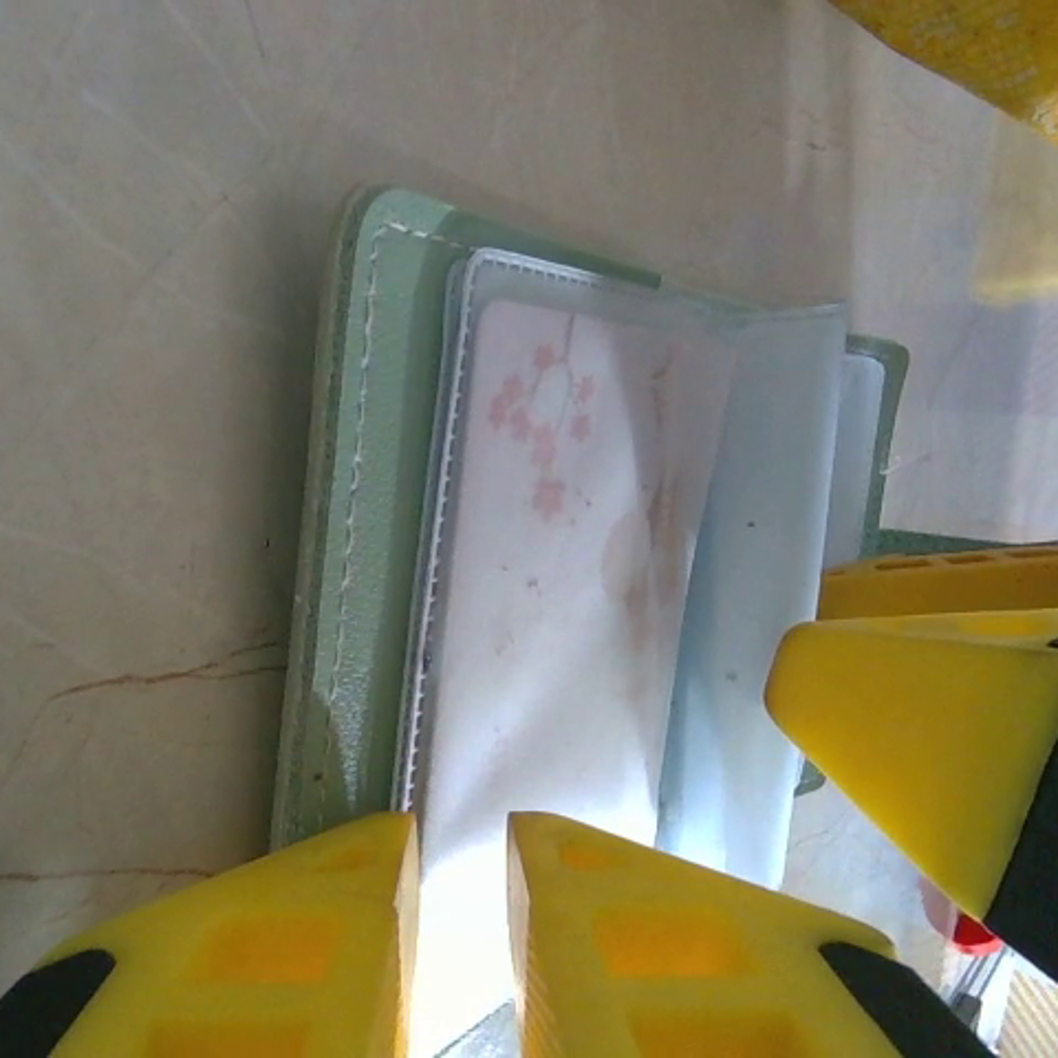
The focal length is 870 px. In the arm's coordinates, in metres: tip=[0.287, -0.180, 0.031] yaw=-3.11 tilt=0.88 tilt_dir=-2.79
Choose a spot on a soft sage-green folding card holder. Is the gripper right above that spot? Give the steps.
Soft sage-green folding card holder: pixel (340, 552)
Where the gripper would land: (432, 845)
Error right in the picture ~ -0.012 m
Error up in the picture ~ 0.035 m
Picture right, in the arm's axes = (cos(yaw), sin(yaw)) = (cos(-3.11), sin(-3.11)) = (-1.000, -0.032)
Picture up, in the arm's axes = (-sin(yaw), cos(yaw)) = (0.032, -1.000)
Move = error right * picture right + error up * picture up = -0.012 * (-1.000, -0.032) + 0.035 * (0.032, -1.000) = (0.013, -0.035) m
Goal = tip + move = (0.287, -0.180) + (0.013, -0.035) = (0.300, -0.215) m
Distance to move = sqrt(0.013**2 + (-0.035)**2) = 0.037 m
Lined up (within 0.02 m)? 0.037 >= 0.02, so no
